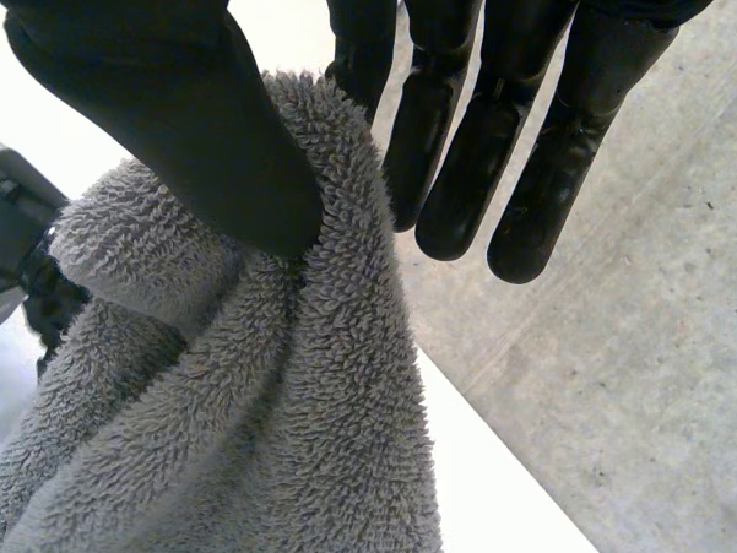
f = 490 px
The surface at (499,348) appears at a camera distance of seventy-four centimetres.
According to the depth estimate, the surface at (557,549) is fifty-nine centimetres from the camera.
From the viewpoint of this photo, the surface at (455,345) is seventy-nine centimetres away.
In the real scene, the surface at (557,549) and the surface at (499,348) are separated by twenty-seven centimetres, point to point.
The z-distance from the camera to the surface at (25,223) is twenty-two centimetres.
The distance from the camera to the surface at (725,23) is fifty-nine centimetres.
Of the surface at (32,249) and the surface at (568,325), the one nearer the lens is the surface at (32,249).
